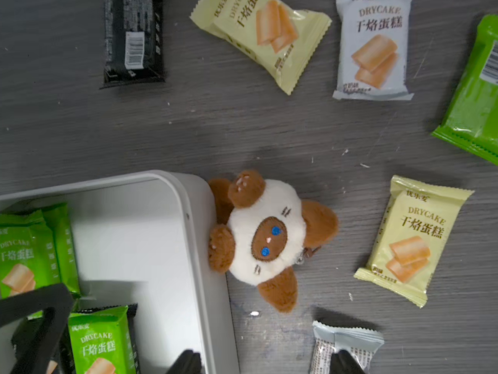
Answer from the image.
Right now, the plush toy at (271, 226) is 9.0 centimeters from the gripper tips.
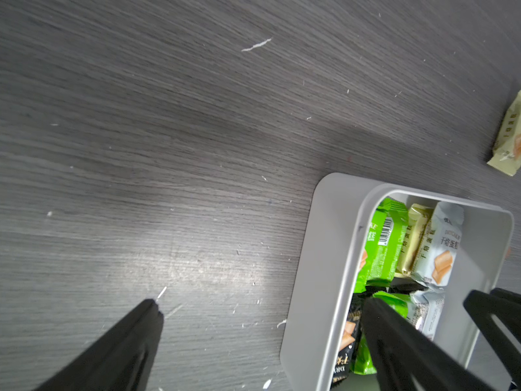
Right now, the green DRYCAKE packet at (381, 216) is 13.2 centimeters from the gripper tips.
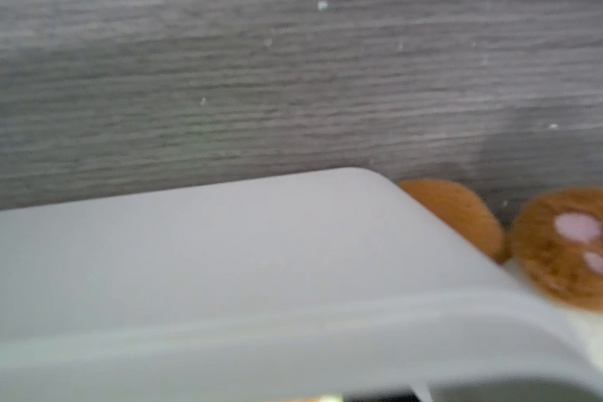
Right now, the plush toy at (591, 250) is 8.4 centimeters from the gripper tips.
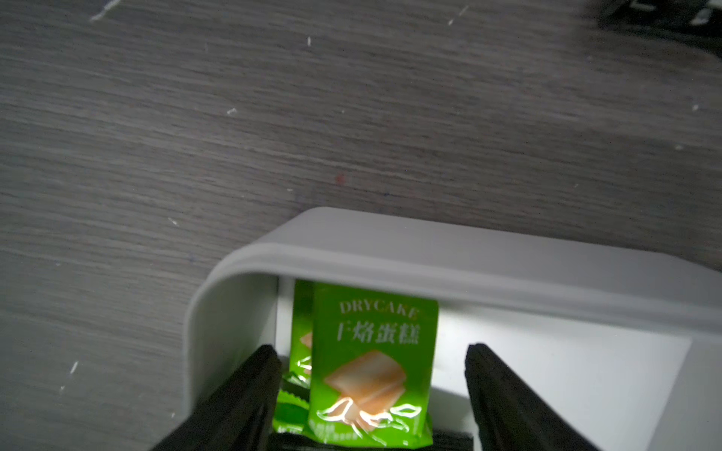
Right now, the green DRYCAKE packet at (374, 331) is 1.6 centimeters from the gripper tips.
